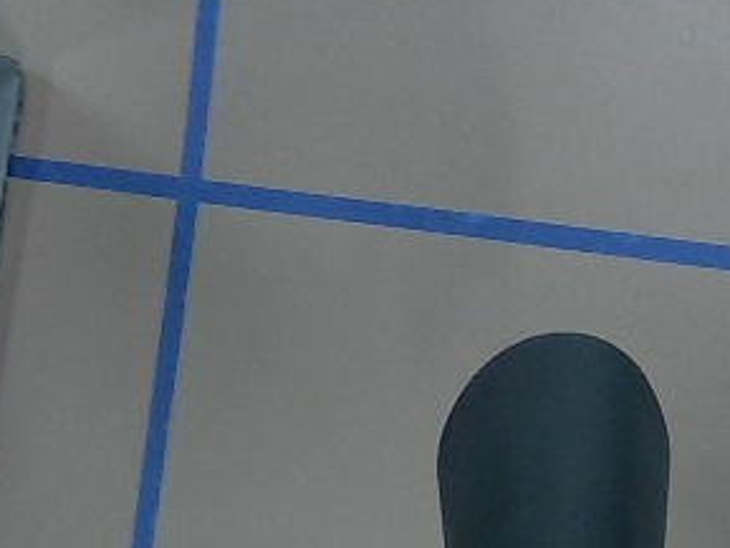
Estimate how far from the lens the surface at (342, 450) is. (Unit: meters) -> 0.500
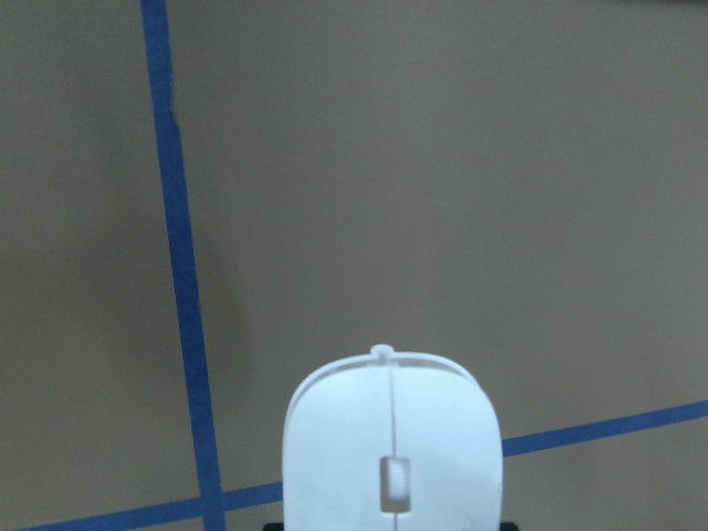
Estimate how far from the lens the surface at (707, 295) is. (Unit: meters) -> 0.292
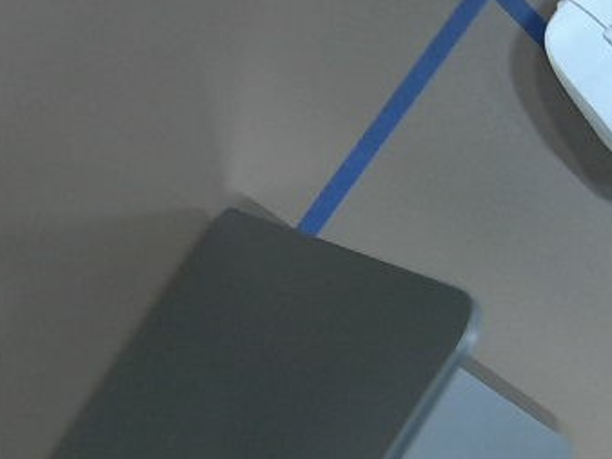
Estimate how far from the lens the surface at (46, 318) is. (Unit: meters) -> 0.315
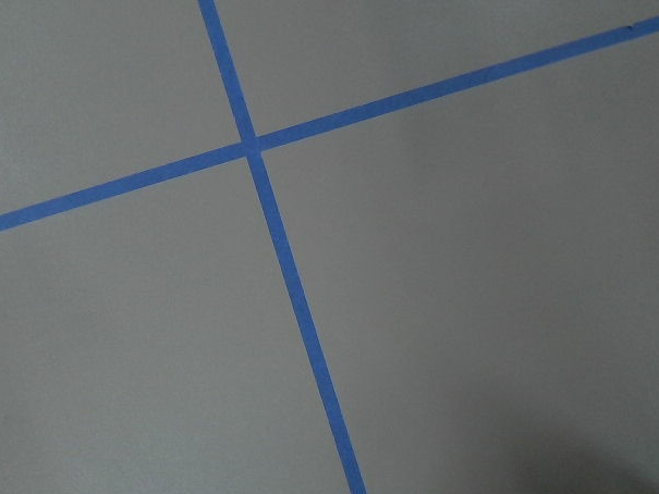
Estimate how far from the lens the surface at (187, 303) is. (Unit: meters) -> 0.331
